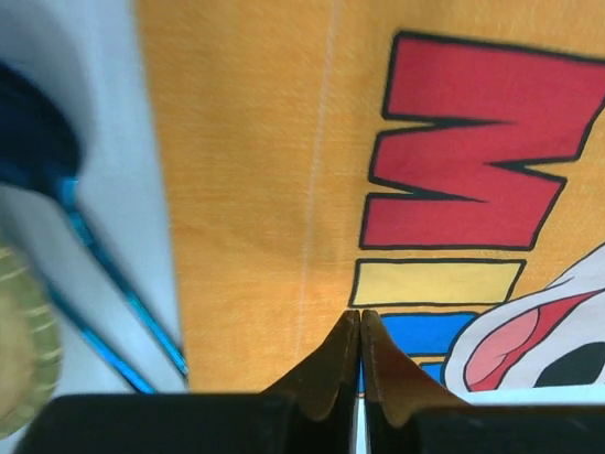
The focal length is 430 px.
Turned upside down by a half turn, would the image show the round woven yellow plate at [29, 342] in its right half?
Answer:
yes
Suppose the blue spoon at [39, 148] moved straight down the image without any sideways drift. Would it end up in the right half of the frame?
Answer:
no
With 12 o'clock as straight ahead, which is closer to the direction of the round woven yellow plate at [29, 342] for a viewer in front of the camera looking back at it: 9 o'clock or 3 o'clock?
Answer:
3 o'clock
